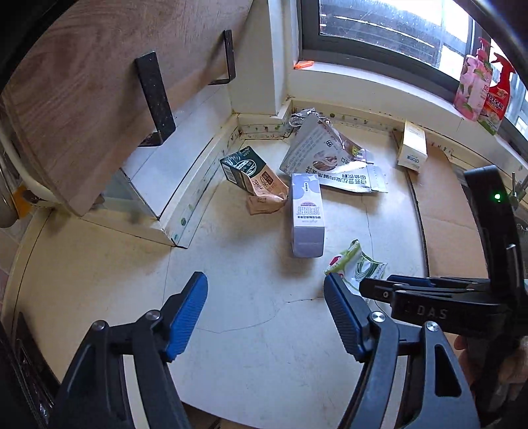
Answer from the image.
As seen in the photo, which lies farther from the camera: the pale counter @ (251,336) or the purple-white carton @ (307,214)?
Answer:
purple-white carton
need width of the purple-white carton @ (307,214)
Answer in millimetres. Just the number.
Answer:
37
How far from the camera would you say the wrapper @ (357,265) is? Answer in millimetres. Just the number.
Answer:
217
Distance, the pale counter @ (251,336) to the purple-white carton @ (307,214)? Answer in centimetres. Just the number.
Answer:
14.7
